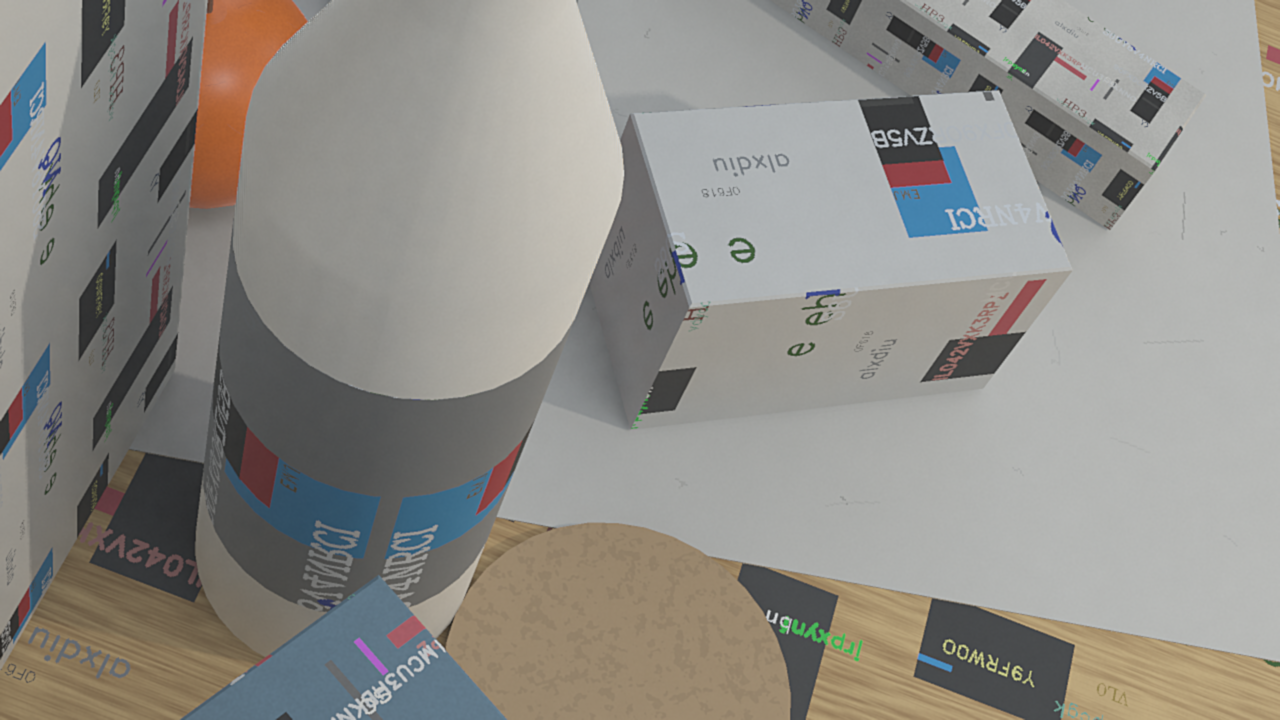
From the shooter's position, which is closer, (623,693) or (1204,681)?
(623,693)

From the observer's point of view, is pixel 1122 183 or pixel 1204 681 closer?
pixel 1204 681

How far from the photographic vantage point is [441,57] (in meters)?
0.355

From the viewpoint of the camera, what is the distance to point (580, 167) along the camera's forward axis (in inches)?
15.14

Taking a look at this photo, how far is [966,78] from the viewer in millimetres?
675

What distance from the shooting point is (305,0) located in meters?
0.654

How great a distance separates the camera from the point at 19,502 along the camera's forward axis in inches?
18.30

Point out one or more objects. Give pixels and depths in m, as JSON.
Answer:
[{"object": "box", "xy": [820, 255], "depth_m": 0.561}]

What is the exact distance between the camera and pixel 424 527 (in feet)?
1.541

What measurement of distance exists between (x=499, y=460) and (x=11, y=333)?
113mm

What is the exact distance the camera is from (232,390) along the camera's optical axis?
452 mm

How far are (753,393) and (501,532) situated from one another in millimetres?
86

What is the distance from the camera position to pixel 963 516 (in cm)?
61.2

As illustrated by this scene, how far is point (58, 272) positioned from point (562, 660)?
19.5 centimetres

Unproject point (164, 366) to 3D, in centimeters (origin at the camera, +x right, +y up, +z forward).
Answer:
(-13.1, -0.2, 55.8)

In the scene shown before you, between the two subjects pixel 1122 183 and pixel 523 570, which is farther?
pixel 1122 183

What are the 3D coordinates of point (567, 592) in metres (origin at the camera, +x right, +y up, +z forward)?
(-0.020, -0.065, 0.564)

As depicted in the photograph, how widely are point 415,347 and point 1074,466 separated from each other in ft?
0.976
